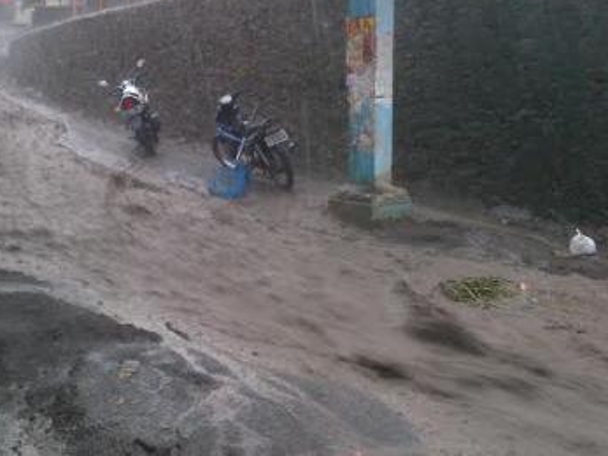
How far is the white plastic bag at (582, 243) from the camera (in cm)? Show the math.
Endpoints: (568, 246), (596, 246)
True size ≈ 28.3 cm
Apparent size = 596 − 568 = 28 px
Focal length ≈ 980 px
Distance from the camera = focal length × true size / apparent size = 980 × 28.3 / 28 = 990.5 cm
